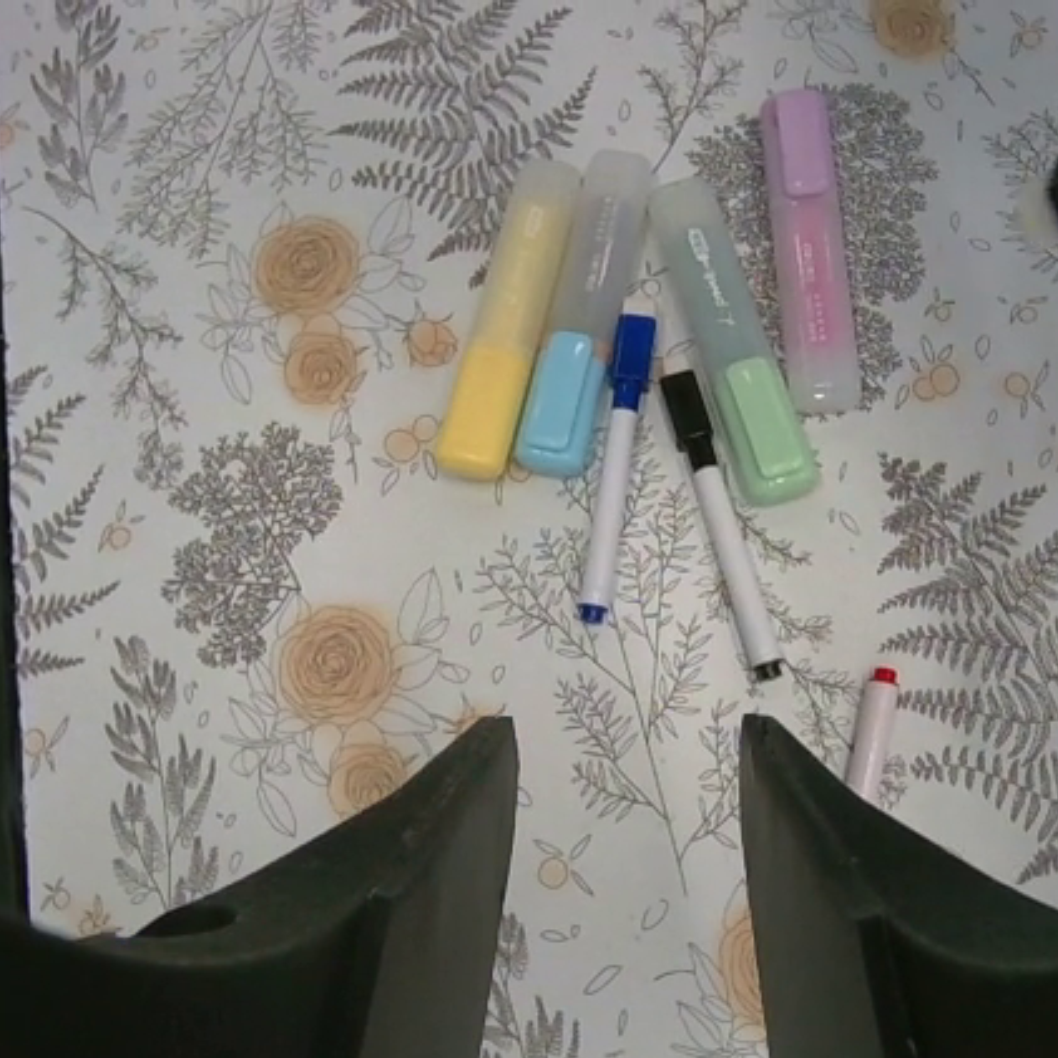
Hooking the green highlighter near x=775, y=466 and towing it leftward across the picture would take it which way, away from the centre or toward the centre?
Toward the centre
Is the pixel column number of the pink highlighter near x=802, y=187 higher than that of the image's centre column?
Yes
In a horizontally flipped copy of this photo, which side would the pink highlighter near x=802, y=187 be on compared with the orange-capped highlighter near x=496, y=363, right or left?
Left
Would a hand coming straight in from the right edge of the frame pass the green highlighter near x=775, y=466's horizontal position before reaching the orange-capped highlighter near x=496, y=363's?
Yes
